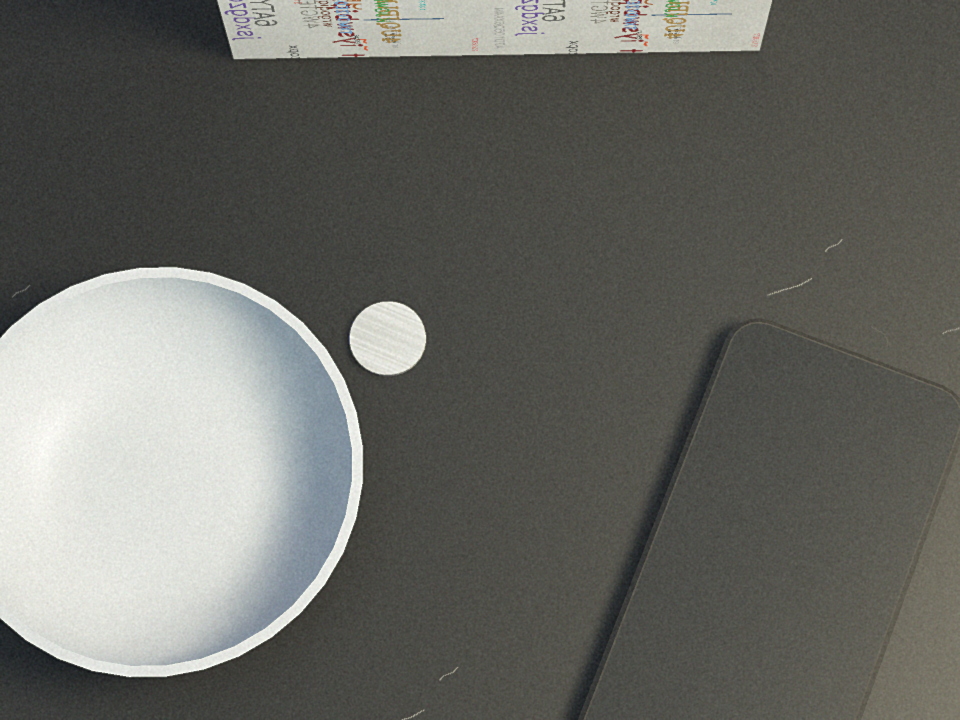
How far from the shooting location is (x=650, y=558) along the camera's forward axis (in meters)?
0.71

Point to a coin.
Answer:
(387, 338)

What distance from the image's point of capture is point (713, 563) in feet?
2.32

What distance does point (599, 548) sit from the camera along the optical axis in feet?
2.35

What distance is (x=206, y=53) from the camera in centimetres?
75.8

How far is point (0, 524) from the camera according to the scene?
27.76 inches

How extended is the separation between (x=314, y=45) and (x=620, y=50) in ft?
0.30

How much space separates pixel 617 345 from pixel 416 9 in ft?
0.38

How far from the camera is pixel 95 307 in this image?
0.71 meters

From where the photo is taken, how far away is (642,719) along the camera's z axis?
0.69 metres

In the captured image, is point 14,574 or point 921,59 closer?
point 14,574

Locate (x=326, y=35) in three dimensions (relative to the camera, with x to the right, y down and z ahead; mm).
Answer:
(-46, -97, 740)

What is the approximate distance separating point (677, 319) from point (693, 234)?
0.03m

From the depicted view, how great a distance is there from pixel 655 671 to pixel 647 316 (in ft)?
0.35

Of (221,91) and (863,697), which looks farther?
(221,91)

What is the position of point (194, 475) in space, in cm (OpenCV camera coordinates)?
(-8.3, 3.4, 71.9)

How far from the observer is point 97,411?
72.5 cm
